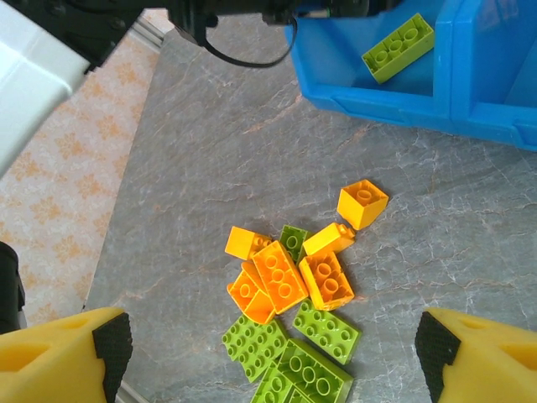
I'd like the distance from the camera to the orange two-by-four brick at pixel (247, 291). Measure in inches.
Maybe 13.3 inches.
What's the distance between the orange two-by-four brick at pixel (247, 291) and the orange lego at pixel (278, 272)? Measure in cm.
They're about 4.8 centimetres apart.
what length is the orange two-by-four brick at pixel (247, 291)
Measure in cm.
Roughly 5.5 centimetres.
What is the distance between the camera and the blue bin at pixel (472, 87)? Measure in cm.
About 21.7 centimetres from the camera.
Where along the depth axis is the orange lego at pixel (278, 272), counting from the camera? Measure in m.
Maybe 0.314 metres.
